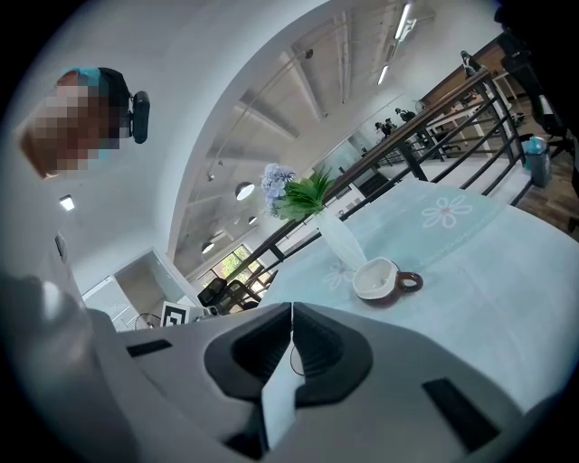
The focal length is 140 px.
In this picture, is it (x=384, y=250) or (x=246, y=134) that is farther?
(x=246, y=134)

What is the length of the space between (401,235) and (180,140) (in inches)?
79.34

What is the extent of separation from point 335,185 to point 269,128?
3826mm

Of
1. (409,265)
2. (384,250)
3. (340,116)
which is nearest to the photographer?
(409,265)

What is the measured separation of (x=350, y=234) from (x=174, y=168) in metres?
2.00

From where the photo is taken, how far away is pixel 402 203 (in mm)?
483

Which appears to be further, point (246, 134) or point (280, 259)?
point (246, 134)

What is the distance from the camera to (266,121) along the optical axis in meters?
3.09

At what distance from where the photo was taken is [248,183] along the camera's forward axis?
3.00m

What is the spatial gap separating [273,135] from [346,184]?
4125 millimetres

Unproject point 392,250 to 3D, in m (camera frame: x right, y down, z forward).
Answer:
(0.291, 0.049, 0.345)

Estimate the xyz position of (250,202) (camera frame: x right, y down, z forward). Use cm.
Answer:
(-157.2, -117.5, 501.2)

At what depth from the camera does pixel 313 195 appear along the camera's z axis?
1.106 ft

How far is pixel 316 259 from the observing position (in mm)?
690

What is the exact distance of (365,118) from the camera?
157.09 inches

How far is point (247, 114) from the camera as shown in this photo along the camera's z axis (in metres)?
2.49

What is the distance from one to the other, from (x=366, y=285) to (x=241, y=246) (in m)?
5.26

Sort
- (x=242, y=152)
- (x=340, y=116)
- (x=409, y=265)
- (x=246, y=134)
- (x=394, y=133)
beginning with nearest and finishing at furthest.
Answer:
(x=409, y=265) → (x=394, y=133) → (x=246, y=134) → (x=242, y=152) → (x=340, y=116)

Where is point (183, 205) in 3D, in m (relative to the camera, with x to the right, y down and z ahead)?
(-1.559, -0.394, 1.656)

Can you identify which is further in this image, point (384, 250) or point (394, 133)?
point (394, 133)

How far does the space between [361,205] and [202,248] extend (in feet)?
17.00

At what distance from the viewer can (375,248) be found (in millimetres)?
409

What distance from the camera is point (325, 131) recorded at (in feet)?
14.96
